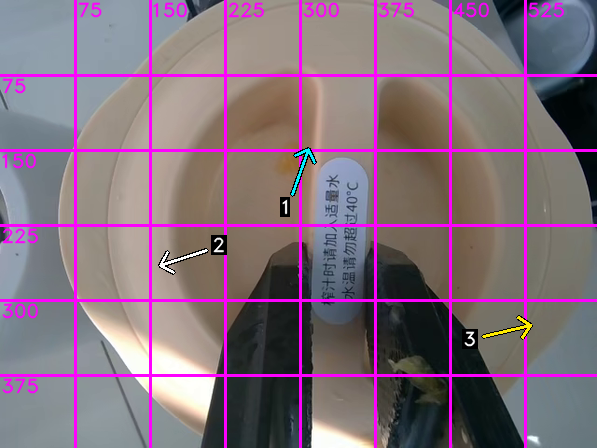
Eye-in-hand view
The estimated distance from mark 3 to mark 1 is 0.078 meters.
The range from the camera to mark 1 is 0.102 meters.
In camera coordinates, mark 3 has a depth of 0.100 meters.
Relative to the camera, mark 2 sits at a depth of 0.099 meters.
